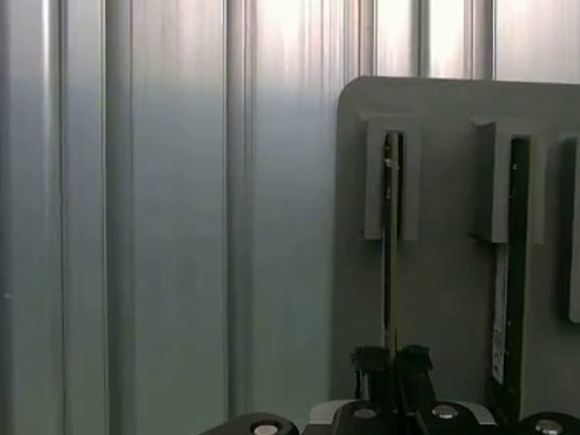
Question: depth of the point at (x=325, y=141)
In m, please. No need to be exact.
Answer: around 0.20 m

Question: Need depth of the point at (x=16, y=29) from the camera. In m, please. No need to be exact.
Answer: around 0.21 m

Question: how about the point at (x=107, y=273), is it farther than 0.27 m from the camera
(Y/N)
Answer: N

Question: Identify whichever of the point at (x=92, y=25) and the point at (x=486, y=150) lies farther from the camera.
Answer: the point at (x=92, y=25)

Question: what is distance between the point at (x=92, y=25) and the point at (x=107, y=273)
In m, please. No need to be exact.
Answer: around 0.08 m

